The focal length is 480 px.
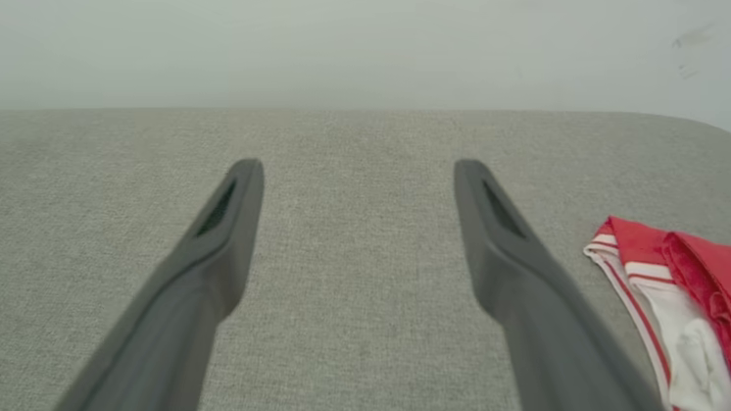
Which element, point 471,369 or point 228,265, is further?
point 471,369

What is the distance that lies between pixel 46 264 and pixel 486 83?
0.548m

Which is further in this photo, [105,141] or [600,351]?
[105,141]

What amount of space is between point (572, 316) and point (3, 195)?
460 millimetres

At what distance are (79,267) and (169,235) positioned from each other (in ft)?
0.195

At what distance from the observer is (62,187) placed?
39.3cm

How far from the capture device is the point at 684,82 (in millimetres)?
625

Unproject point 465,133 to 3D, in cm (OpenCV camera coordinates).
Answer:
(9.5, -6.9, 45.3)

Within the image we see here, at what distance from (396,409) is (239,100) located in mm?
558

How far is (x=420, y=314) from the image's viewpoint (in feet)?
0.944

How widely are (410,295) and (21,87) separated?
0.755 meters

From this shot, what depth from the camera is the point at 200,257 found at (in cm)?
7.9

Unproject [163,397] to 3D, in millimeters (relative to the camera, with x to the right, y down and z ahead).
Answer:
(-26, 24, 63)

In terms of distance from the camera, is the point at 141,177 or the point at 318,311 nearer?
the point at 318,311

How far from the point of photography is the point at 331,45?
0.634 meters

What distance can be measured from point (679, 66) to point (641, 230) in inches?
16.70

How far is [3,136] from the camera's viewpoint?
480 mm

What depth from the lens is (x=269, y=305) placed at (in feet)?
0.962

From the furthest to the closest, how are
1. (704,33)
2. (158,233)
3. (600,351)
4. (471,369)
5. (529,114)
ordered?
(704,33) → (529,114) → (158,233) → (471,369) → (600,351)

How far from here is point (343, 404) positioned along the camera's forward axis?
25.1 cm

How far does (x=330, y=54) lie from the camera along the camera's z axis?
0.642 metres

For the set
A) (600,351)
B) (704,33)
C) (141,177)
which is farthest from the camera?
(704,33)

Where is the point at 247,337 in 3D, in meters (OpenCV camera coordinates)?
(-0.067, 0.074, 0.278)
